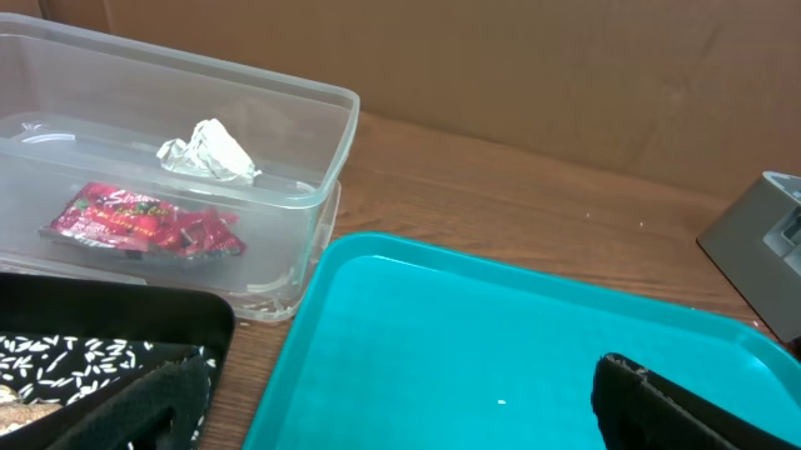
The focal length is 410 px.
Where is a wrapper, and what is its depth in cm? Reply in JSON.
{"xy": [140, 221], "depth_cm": 24.1}
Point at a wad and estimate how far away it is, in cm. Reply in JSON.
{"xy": [209, 151], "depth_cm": 33.2}
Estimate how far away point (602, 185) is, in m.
0.578
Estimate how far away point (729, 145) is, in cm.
59.1
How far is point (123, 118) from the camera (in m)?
0.386
